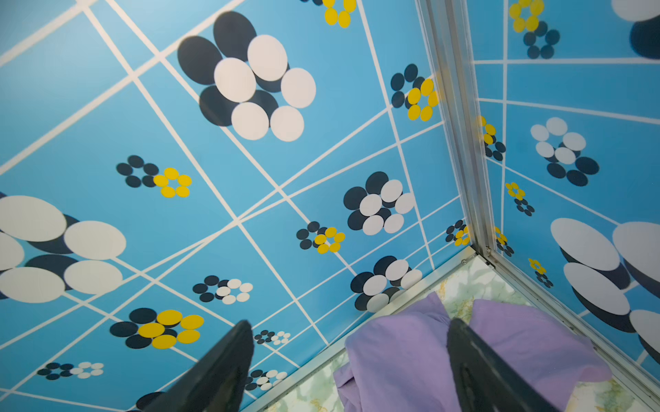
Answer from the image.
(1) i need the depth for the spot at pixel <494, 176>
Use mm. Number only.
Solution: 390
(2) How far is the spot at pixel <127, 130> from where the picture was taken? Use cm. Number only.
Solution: 24
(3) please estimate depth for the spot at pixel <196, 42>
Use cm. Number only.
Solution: 23
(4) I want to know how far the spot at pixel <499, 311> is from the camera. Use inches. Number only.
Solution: 16
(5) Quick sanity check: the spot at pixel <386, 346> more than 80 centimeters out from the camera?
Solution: no
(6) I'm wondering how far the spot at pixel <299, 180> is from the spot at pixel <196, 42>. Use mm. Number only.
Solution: 177
